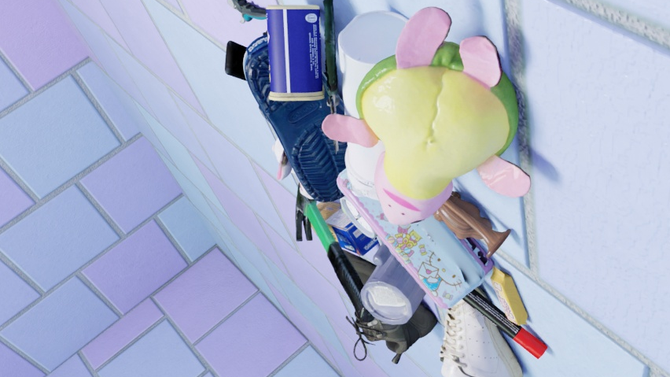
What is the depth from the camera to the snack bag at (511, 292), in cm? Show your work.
Opposite edges: (495, 267), (521, 325)
True span parallel to the image plane ~ 8.0 cm
Apparent span = sqrt((521 - 495)**2 + (325 - 267)**2) = 64 px
Focal length ~ 720 px
Distance from the camera = focal length * true span / apparent span = 720 * 8.0 / 64 = 90.0 cm
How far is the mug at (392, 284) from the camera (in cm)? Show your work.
Opposite edges: (376, 254), (420, 304)
True span parallel to the image plane ~ 9.3 cm
Apparent span = sqrt((420 - 376)**2 + (304 - 254)**2) = 67 px
Distance from the camera = focal length * true span / apparent span = 720 * 9.3 / 67 = 99.9 cm
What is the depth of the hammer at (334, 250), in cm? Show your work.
Opposite edges: (296, 196), (372, 320)
True span parallel to the image plane ~ 23.0 cm
Apparent span = sqrt((372 - 296)**2 + (320 - 196)**2) = 145 px
Distance from the camera = focal length * true span / apparent span = 720 * 23.0 / 145 = 114.2 cm
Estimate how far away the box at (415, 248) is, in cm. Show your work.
Opposite edges: (345, 171), (473, 290)
True span parallel to the image plane ~ 21.7 cm
Apparent span = sqrt((473 - 345)**2 + (290 - 171)**2) = 175 px
Distance from the camera = focal length * true span / apparent span = 720 * 21.7 / 175 = 89.3 cm
